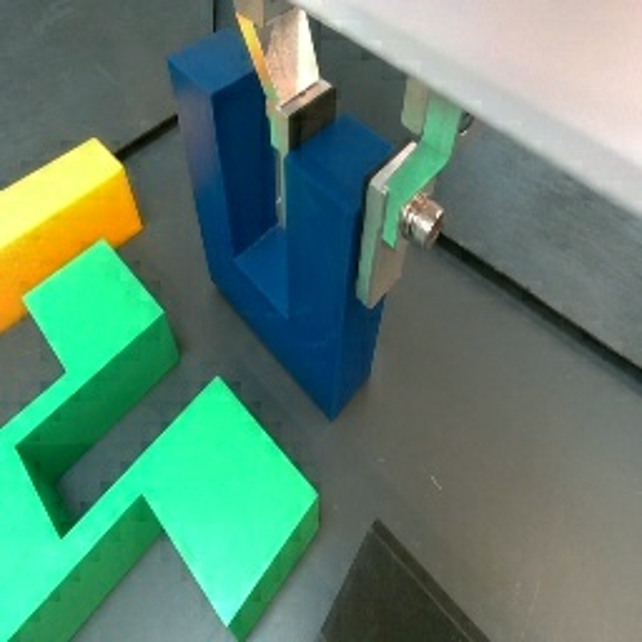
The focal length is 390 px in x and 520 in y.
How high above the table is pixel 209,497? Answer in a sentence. Its height is 30 mm.
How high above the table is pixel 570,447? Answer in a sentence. Its height is 0 mm.
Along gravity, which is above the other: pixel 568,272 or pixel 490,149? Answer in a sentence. Pixel 490,149 is higher.
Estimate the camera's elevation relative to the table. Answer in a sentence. It's 174 mm up.
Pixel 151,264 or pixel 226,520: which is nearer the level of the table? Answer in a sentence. It's pixel 151,264.
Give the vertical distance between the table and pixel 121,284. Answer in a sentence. It's 30 mm up.
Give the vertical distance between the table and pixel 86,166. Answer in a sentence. Its height is 37 mm.
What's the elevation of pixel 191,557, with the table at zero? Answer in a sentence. It's 30 mm up.
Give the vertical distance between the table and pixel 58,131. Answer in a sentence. It's 26 mm up.
